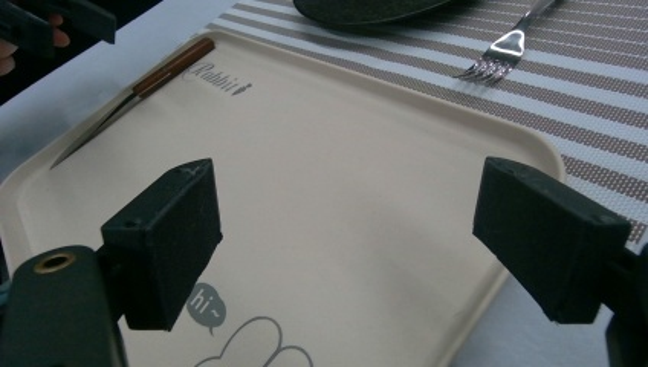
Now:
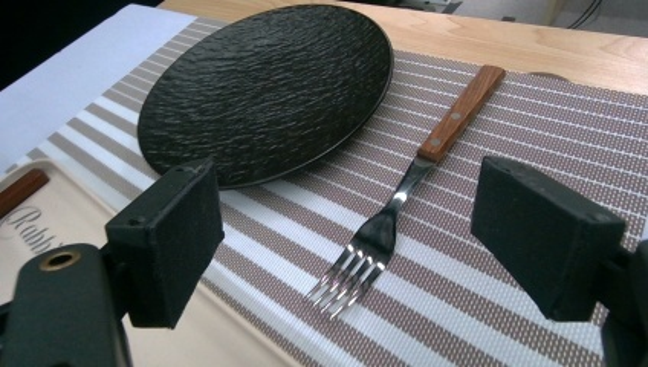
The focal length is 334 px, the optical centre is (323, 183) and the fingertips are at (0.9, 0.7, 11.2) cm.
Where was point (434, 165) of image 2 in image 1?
[552, 8]
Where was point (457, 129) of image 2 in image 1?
out of view
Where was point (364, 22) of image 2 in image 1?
out of view
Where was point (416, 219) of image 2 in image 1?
[539, 40]
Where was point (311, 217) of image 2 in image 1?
[445, 47]
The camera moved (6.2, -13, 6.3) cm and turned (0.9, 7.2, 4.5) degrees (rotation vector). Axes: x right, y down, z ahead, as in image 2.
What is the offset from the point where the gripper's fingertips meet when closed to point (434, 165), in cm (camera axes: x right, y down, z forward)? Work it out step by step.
In image 1: (552, 8)
Lens distortion: small
With the camera's turn undone = (552, 8) rotated by (-0.9, -7.2, -4.5) degrees = (481, 12)
Shift in y = 12 - 165 = -153 px
Pixels from centre = 12 - 183 = -171 px
Depth = (focal length · move down - pixels from centre · move ahead) / shift = (334 · (-13) - (-171) · 6.3) / (-153) = (-4342 - (-1077.3)) / (-153) = -3264.7 / (-153) = 21.3 cm
Right of the camera = (x - centre x) · depth / focal length = (434 - 323) · 21.3 / 334 = 7.1 cm
Down from the camera = (y - centre y) · depth / focal length = (165 - 183) · 21.3 / 334 = -1.1 cm
From the fingertips = (right, down, depth) - fingertips = (7.1, -1.1, 21.3) - (0.9, 0.7, 11.2) = (6.2, -1.8, 10.1) cm
Would the fingertips close on that exact spot? no
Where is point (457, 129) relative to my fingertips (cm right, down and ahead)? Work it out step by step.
In image 1: out of view, so can't triangulate
Depth by eye ≈ 20.1 cm
Right of the camera = (x - centre x) · depth / focal length = (457 - 323) · 20.1 / 334 = 8.1 cm
Down from the camera = (y - centre y) · depth / focal length = (129 - 183) · 20.1 / 334 = -3.2 cm
From the fingertips = (right, down, depth) - fingertips = (8.1, -3.2, 20.1) - (0.9, 0.7, 11.2) = (7.2, -3.9, 8.9) cm
Would the fingertips close on that exact spot? no
